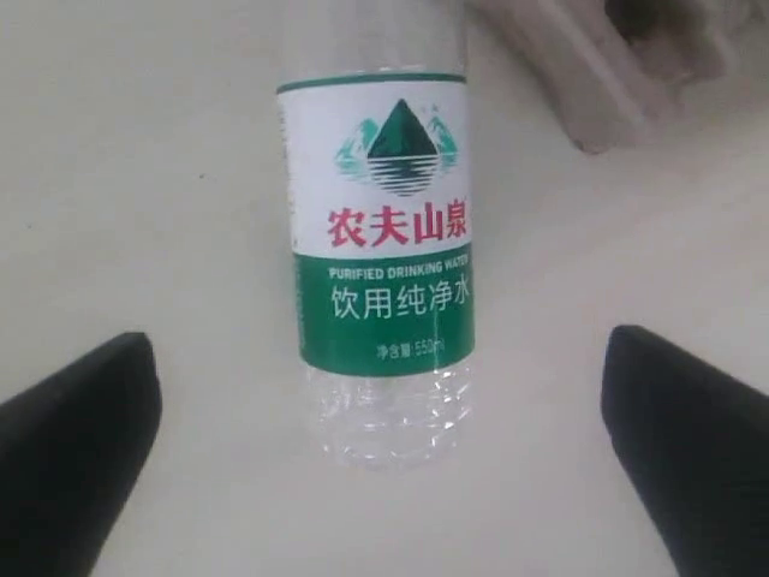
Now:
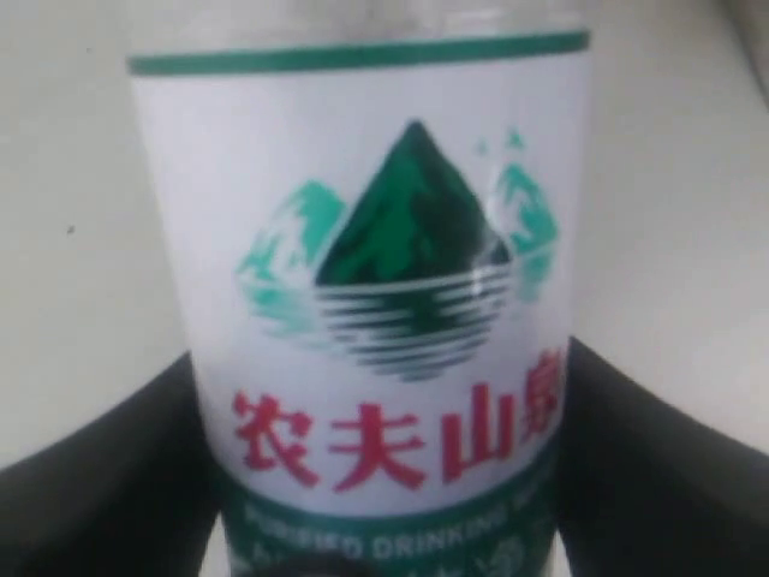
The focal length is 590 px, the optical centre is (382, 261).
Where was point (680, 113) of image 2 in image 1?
[526, 157]
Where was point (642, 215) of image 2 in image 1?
[508, 210]
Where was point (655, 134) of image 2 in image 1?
[513, 167]
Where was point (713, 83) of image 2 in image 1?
[541, 143]
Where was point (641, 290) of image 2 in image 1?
[508, 252]
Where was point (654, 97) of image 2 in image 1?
[512, 148]
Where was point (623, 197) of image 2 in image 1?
[497, 199]
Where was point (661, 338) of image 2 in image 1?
[521, 281]
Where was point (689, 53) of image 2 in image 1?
[528, 127]
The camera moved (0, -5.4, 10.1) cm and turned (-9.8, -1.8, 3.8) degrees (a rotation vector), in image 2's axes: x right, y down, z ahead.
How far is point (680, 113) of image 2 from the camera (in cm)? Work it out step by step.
Same point in image 1: (526, 157)
Lens distortion: small
Corrected for the turn = (526, 157) rotated by (9.8, 1.8, -3.8) degrees = (542, 37)
Shift in x = 542 - 680 = -138 px
Pixels from centre = 542 - 382 = 160 px
Depth = (focal length * move right - pixels from centre * move ahead) / shift = (590 * 0 - 160 * 10.1) / (-138) = (0 - 1616) / (-138) = -1616 / (-138) = 11.7 cm
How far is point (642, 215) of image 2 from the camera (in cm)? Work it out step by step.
Same point in image 1: (508, 210)
Lens distortion: small
Corrected for the turn = (508, 210) rotated by (9.8, 1.8, -3.8) degrees = (525, 96)
Shift in y = 96 - 215 = -119 px
Pixels from centre = 96 - 261 = -165 px
Depth = (focal length * move down - pixels from centre * move ahead) / shift = (590 * (-5.4) - (-165) * 10.1) / (-119) = (-3186 - (-1666.5)) / (-119) = -1519.5 / (-119) = 12.8 cm
